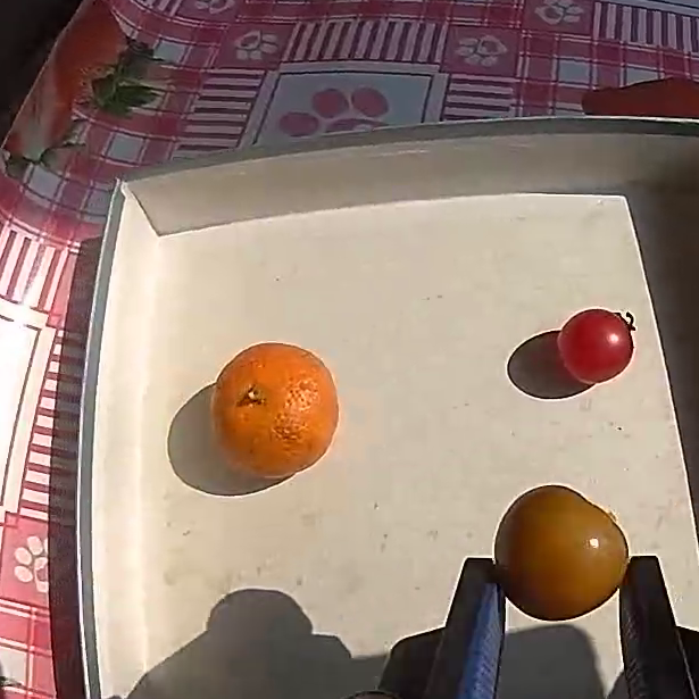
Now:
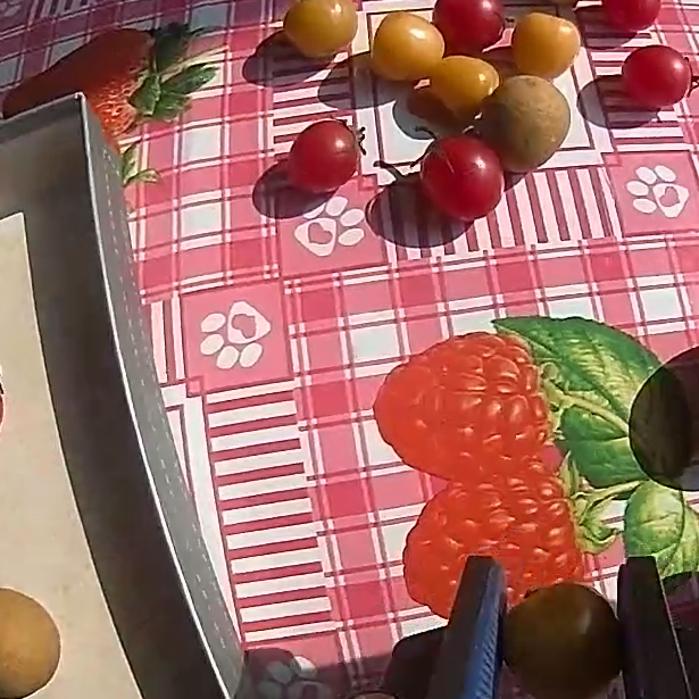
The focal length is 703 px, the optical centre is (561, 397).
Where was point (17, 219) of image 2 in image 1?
[620, 201]
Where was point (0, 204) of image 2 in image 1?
[610, 182]
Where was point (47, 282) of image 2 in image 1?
[654, 268]
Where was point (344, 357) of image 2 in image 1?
out of view
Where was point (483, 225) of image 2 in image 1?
out of view
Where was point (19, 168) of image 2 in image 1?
[649, 165]
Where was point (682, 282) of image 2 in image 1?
out of view
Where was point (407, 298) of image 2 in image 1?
out of view
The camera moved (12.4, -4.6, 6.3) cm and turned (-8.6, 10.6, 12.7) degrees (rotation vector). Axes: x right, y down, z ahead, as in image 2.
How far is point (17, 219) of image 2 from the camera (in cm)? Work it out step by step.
Same point in image 1: (620, 201)
Lens distortion: too large to triangulate
Depth by eye ≈ 16.2 cm
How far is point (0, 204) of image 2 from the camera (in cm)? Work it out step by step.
Same point in image 1: (610, 182)
Lens distortion: too large to triangulate
Depth by eye ≈ 15.8 cm
